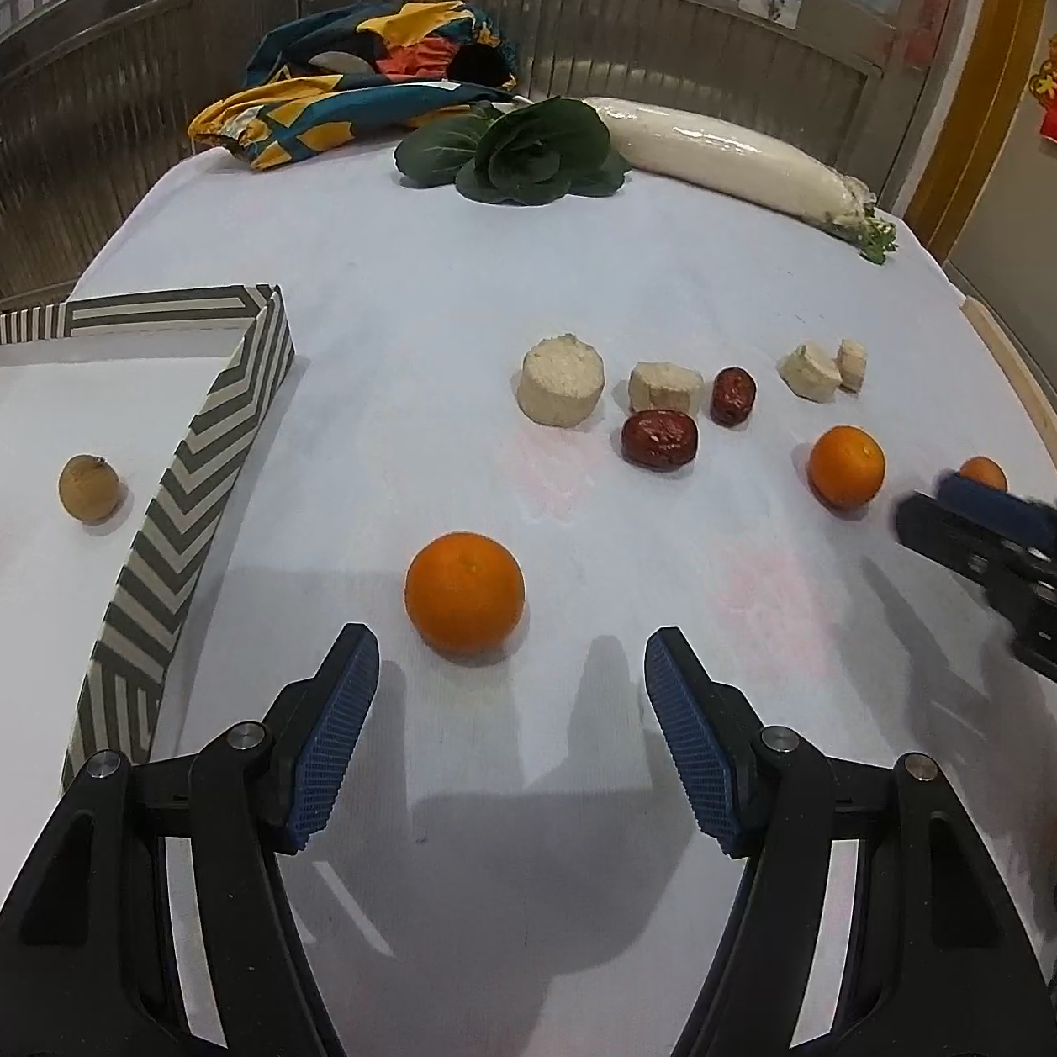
Query: Suppose a detector swapped the horizontal pixel positions of the long white radish at pixel <719, 155> and the orange at pixel <462, 588>, with x growing rightward. Would the x-value it gives the long white radish at pixel <719, 155> be too small or too large?
Result: too small
Query: If this image were projected onto a thin screen and watched from in front of the screen, would the small brown fruit at pixel <88, 485> appear to the right or left of the long white radish at pixel <719, 155>?
Result: left
Query: With scissors working up from the picture's bottom, which of the long white radish at pixel <719, 155> or the small brown fruit at pixel <88, 485> do they reach first?
Result: the small brown fruit
Query: Is it accurate to tell a viewer of this photo that the orange at pixel <462, 588> sits on the left side of the small brown fruit at pixel <88, 485>?
Result: no
